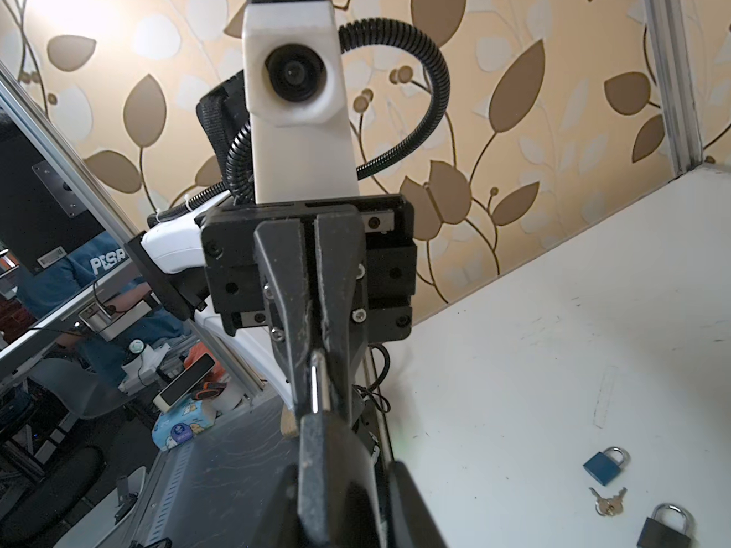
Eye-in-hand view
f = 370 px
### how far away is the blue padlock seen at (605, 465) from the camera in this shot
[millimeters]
418 mm

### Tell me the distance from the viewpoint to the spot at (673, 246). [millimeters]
612 mm

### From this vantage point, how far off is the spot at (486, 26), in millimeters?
655 mm

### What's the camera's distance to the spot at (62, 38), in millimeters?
584 mm

